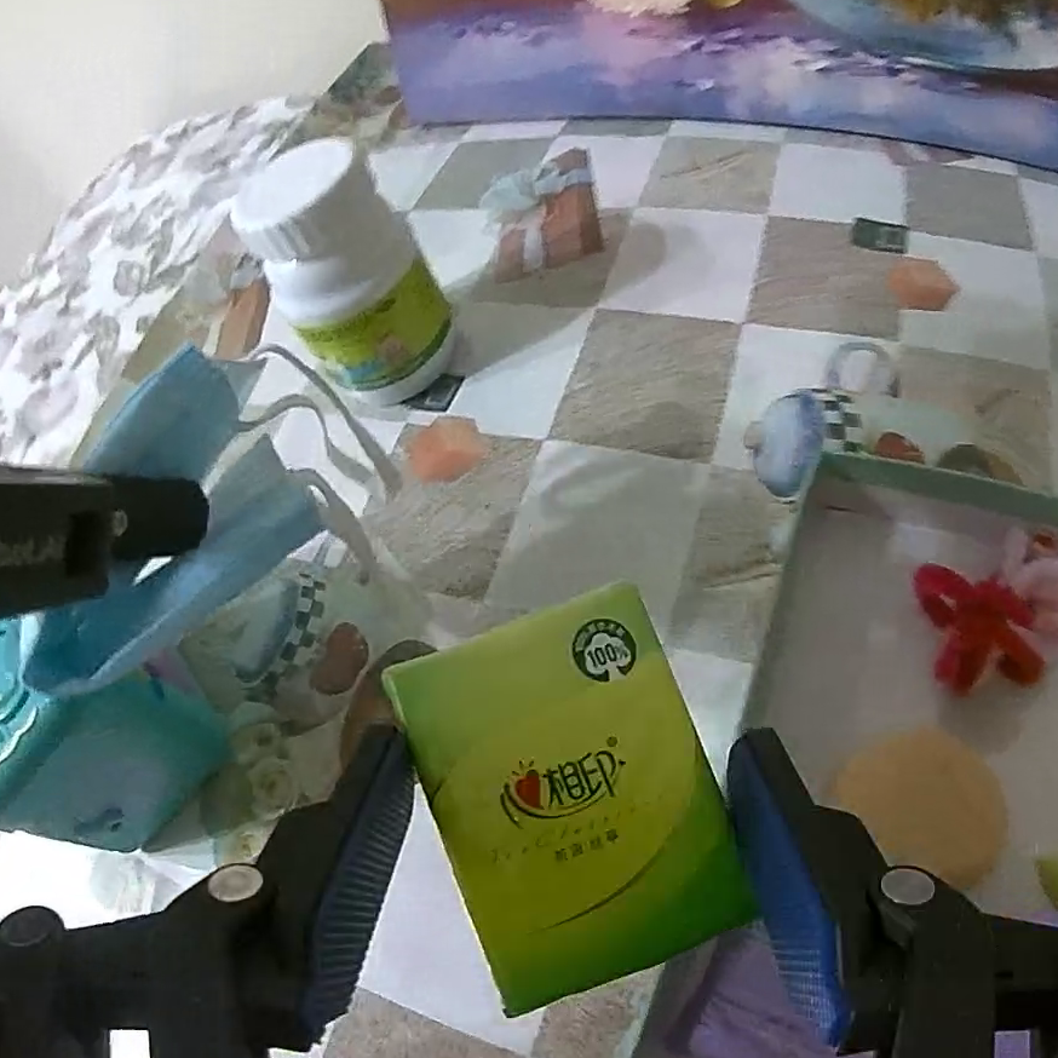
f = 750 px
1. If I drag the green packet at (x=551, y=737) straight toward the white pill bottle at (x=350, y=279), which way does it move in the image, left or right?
left
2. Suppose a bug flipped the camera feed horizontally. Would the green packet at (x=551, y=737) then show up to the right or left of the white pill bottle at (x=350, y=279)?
left
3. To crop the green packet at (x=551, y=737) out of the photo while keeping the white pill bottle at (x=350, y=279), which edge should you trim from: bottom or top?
bottom
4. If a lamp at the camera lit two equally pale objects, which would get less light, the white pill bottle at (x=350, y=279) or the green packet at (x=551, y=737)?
the white pill bottle
